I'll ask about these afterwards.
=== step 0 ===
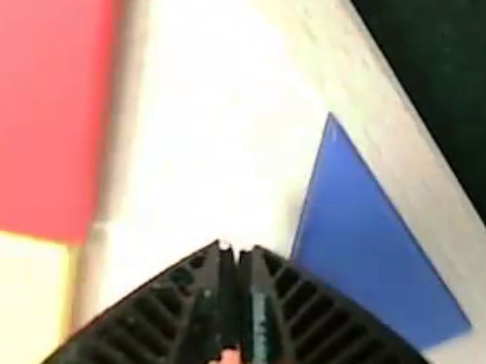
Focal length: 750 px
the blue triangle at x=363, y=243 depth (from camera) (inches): 5.4
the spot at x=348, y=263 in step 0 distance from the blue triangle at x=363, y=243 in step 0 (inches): 0.2
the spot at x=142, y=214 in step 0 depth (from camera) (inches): 5.5
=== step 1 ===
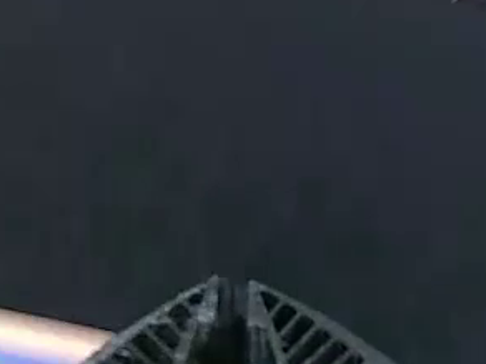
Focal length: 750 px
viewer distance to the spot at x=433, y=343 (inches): 10.7
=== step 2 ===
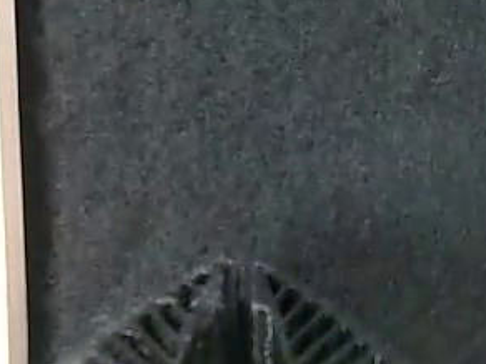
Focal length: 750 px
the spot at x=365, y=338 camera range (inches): 4.1
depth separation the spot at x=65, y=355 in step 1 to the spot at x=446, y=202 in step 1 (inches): 2.6
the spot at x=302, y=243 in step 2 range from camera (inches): 5.4
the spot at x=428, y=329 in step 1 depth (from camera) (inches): 10.8
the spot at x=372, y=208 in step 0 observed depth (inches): 5.2
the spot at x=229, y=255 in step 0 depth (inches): 5.2
